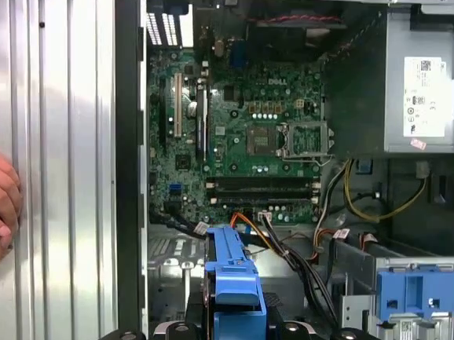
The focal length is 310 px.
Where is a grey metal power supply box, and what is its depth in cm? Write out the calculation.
Location: (395, 77)
Edges: (394, 12), (394, 152)
Apparent size = 152 − 12 = 140 px
True size ≈ 13.7 cm
Depth = focal length × true size ÷ apparent size = 310 × 13.7 ÷ 140 = 30.3 cm
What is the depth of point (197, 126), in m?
0.368
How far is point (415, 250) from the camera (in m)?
0.354
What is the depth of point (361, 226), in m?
0.446
